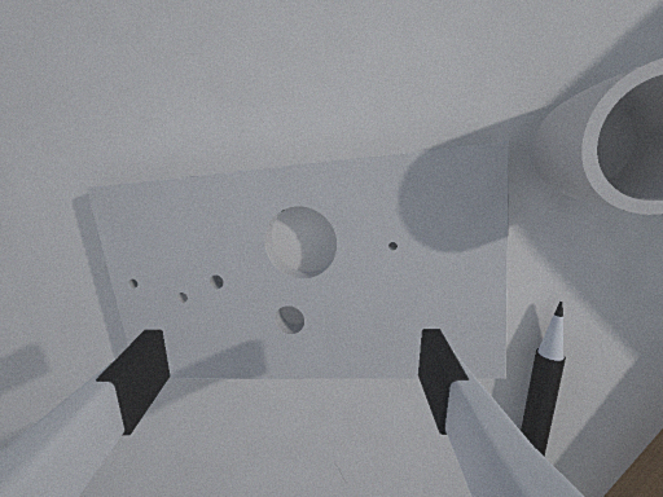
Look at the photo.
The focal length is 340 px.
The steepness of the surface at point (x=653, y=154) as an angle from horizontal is 86°.
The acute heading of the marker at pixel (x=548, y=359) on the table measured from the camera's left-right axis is 89°.
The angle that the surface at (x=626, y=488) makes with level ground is 90°.
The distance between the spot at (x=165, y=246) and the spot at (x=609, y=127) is 0.22m.
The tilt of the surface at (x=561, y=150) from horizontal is 89°.
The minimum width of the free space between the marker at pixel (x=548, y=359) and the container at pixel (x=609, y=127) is 0.05m.
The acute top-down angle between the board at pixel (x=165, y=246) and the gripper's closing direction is 6°.
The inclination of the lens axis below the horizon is 74°.
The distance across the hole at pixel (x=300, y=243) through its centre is 0.04m.
